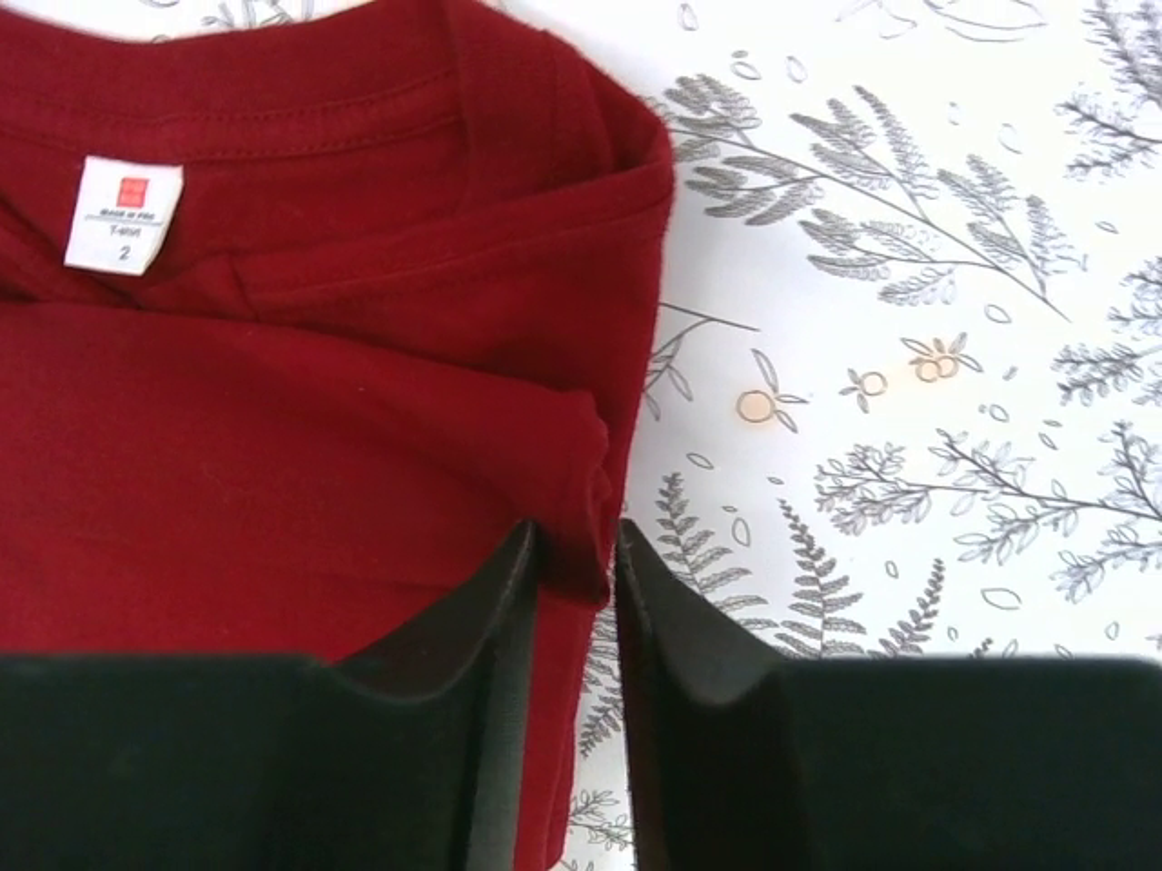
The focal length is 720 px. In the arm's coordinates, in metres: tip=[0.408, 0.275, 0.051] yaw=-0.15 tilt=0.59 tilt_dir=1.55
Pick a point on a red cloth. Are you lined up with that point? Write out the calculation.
Red cloth: pixel (373, 362)
Going straight down, the gripper lands at: (576, 530)
Offset right in the picture ≈ -0.046 m
Offset up in the picture ≈ 0.034 m
Picture right, in the arm's axes = (cos(yaw), sin(yaw)) = (cos(-0.15), sin(-0.15)) = (0.989, -0.149)
Picture up, in the arm's axes = (-sin(yaw), cos(yaw)) = (0.149, 0.989)
Move = offset right * picture right + offset up * picture up = -0.046 * (0.989, -0.149) + 0.034 * (0.149, 0.989) = (-0.040, 0.040) m
New position = tip + move = (0.408, 0.275) + (-0.040, 0.040) = (0.368, 0.315) m
Distance to move = sqrt((-0.040)^2 + 0.040^2) = 0.057 m
Lined up (within 0.02 m)? 0.057 >= 0.02, so no
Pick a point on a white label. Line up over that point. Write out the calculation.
White label: pixel (128, 200)
Going straight down, the gripper lands at: (576, 530)
Offset right in the picture ≈ -0.103 m
Offset up in the picture ≈ 0.067 m
Picture right, in the arm's axes = (cos(yaw), sin(yaw)) = (cos(-0.15), sin(-0.15)) = (0.989, -0.149)
Picture up, in the arm's axes = (-sin(yaw), cos(yaw)) = (0.149, 0.989)
Move = offset right * picture right + offset up * picture up = -0.103 * (0.989, -0.149) + 0.067 * (0.149, 0.989) = (-0.092, 0.082) m
New position = tip + move = (0.408, 0.275) + (-0.092, 0.082) = (0.316, 0.357) m
Distance to move = sqrt((-0.092)^2 + 0.082^2) = 0.123 m
Lined up to begin with (within 0.02 m)? 0.123 >= 0.02, so no
